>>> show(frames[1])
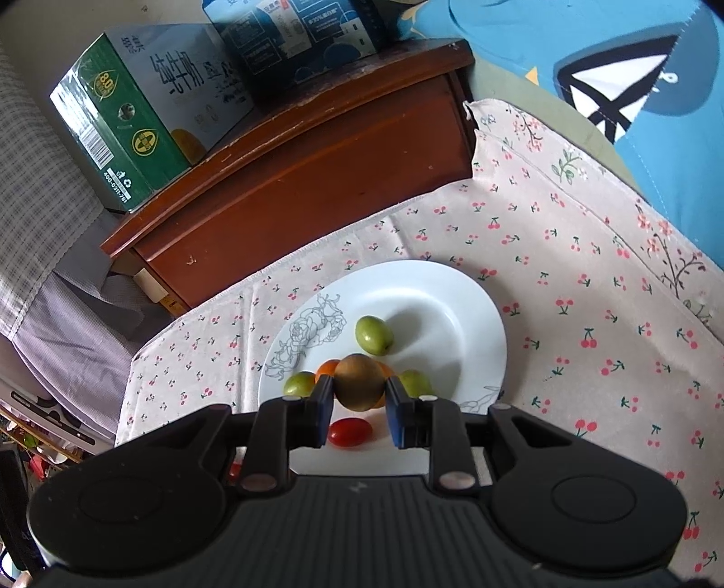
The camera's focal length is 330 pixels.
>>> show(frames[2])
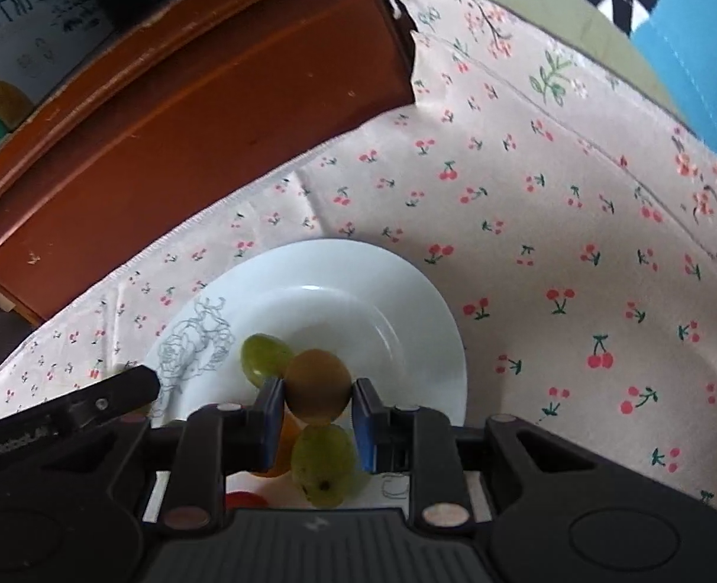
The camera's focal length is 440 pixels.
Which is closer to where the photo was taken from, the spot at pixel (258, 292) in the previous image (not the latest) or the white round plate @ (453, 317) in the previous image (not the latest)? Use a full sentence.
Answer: Looking at the spot at pixel (258, 292) in the previous image (not the latest) and the white round plate @ (453, 317) in the previous image (not the latest), what sits nearer the lens is the white round plate @ (453, 317) in the previous image (not the latest).
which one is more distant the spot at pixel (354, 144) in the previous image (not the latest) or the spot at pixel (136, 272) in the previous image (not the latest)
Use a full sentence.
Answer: Comparing the spot at pixel (354, 144) in the previous image (not the latest) with the spot at pixel (136, 272) in the previous image (not the latest), the object at greater depth is the spot at pixel (136, 272) in the previous image (not the latest).
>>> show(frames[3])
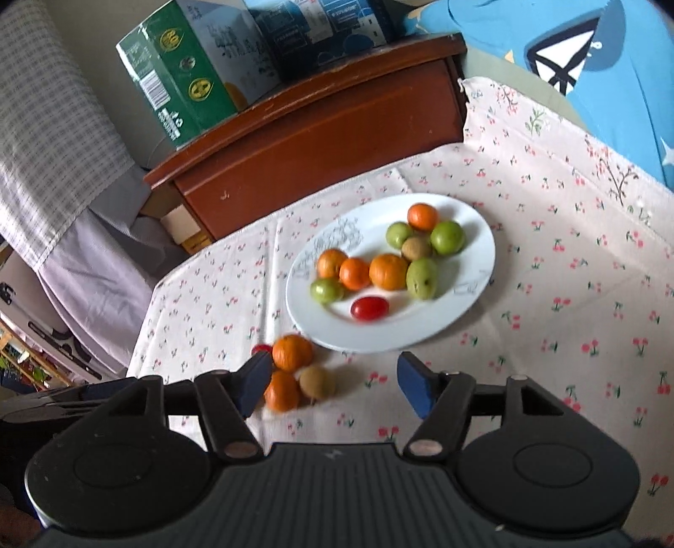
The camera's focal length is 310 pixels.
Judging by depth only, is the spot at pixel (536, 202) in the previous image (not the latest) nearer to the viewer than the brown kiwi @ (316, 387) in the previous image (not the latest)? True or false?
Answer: False
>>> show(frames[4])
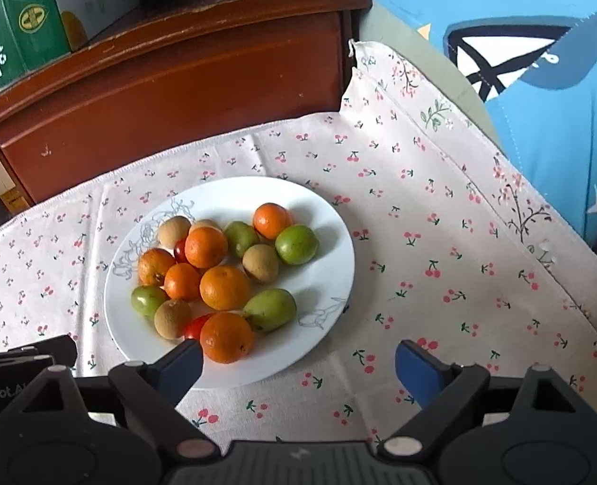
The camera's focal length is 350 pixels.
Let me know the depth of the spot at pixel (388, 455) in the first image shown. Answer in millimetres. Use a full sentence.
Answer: Along the camera's viewing axis, the spot at pixel (388, 455) in the first image shown is 206 millimeters out.
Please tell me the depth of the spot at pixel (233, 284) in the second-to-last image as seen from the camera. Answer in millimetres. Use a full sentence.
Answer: The camera is separated from the spot at pixel (233, 284) in the second-to-last image by 402 millimeters.
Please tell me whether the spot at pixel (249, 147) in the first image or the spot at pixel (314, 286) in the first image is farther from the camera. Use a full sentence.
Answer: Comparing the spot at pixel (314, 286) in the first image and the spot at pixel (249, 147) in the first image, the more distant object is the spot at pixel (314, 286) in the first image.
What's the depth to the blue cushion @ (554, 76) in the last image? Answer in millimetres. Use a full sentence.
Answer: The estimated depth of the blue cushion @ (554, 76) in the last image from the camera is 144 millimeters.
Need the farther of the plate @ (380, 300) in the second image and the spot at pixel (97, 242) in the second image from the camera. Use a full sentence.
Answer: Between the plate @ (380, 300) in the second image and the spot at pixel (97, 242) in the second image, the object deeper in the scene is the spot at pixel (97, 242) in the second image.
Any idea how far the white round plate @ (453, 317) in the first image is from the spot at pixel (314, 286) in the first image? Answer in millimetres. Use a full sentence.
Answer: Measured in 3D, the distance from the white round plate @ (453, 317) in the first image to the spot at pixel (314, 286) in the first image is 167 millimeters.
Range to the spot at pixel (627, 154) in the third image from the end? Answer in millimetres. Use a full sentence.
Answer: From the look of it, the spot at pixel (627, 154) in the third image from the end is 159 millimeters from the camera.
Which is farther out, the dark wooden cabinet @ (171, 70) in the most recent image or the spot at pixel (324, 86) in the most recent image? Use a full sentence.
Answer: Out of the dark wooden cabinet @ (171, 70) in the most recent image and the spot at pixel (324, 86) in the most recent image, the one further from the camera is the spot at pixel (324, 86) in the most recent image.
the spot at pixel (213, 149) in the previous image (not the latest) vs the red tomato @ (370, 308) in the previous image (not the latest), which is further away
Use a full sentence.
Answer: Out of the spot at pixel (213, 149) in the previous image (not the latest) and the red tomato @ (370, 308) in the previous image (not the latest), the one further from the camera is the spot at pixel (213, 149) in the previous image (not the latest).
